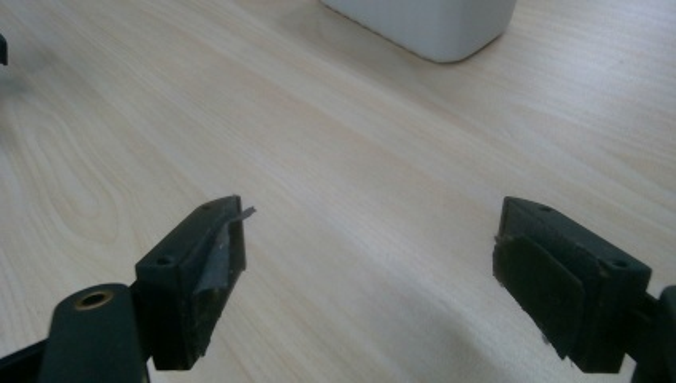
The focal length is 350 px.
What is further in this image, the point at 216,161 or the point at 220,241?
the point at 216,161

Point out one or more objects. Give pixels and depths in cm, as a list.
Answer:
- white bin (423, 24): 19.7 cm

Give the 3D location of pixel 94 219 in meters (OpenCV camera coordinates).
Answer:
(-0.133, 0.015, 0.188)

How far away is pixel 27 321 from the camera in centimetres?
16.2

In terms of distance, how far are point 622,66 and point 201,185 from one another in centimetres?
24.5

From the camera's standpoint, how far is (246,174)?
7.46 inches

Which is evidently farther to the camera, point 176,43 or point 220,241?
point 176,43

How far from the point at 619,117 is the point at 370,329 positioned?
166mm

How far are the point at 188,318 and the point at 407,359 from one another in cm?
9.4

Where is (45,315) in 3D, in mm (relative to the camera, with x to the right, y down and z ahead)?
(-137, 58, 162)

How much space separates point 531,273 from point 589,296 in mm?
15

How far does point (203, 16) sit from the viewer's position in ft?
0.932

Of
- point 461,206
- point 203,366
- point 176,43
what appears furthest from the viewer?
point 176,43

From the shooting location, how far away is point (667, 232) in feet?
0.469

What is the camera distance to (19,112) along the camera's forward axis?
0.819 feet

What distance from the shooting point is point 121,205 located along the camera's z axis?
191 mm

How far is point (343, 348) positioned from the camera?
5.37 inches

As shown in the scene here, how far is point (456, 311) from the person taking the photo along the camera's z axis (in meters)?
0.138
